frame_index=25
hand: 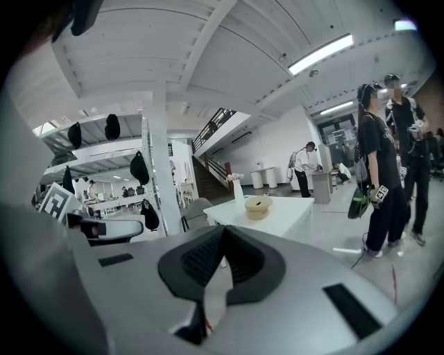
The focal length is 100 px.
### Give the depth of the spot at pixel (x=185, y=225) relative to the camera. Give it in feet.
4.3 feet from the camera.

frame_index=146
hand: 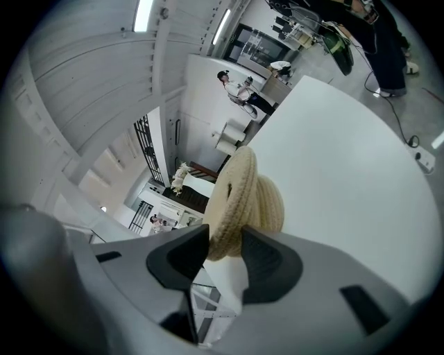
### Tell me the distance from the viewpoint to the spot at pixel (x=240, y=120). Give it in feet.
The depth is 9.7 feet.

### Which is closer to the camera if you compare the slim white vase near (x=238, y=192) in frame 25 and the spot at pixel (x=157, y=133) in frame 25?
The slim white vase near (x=238, y=192) in frame 25 is closer.

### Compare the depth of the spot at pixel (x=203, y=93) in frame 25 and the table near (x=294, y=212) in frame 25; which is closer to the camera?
The table near (x=294, y=212) in frame 25.

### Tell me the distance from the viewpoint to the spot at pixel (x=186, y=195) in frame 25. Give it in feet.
10.6 feet or so.

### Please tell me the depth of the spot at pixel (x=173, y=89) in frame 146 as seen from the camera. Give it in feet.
The depth is 6.8 feet.

